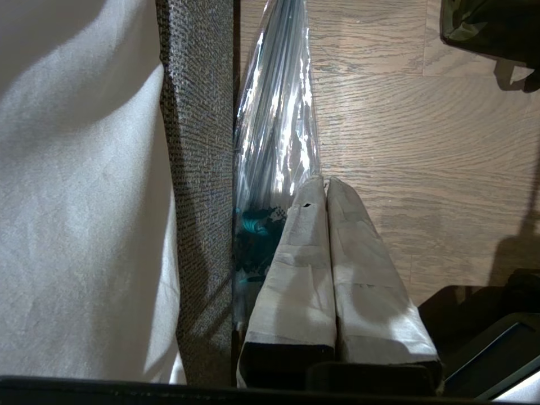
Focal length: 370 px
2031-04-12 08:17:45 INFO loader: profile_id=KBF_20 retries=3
**Question:** Depth of the point at pixel (199, 169) from the viewer? Reply in plain English.
**Answer:** The camera is 0.287 m from the point at pixel (199, 169).

**Question:** In this picture, how far from the camera is pixel (397, 145)? Reply in plain English.
**Answer:** That's 0.534 m.

**Question:** camera to pixel (326, 69) distance pls
Reply in plain English.
**Answer:** Looks like 0.531 m.

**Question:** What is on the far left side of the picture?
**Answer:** White cloth

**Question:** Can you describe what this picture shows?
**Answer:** Two pale gripper fingers reach toward a clear plastic bag with something teal in it, lying on a wood-grain surface beside grey woven fabric and white cloth.

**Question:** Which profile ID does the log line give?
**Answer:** The profile ID in the log line is KBF_20.

**Question:** How far back from the lens is pixel (455, 212)? Reply in plain English.
**Answer:** I'd say 0.537 m.

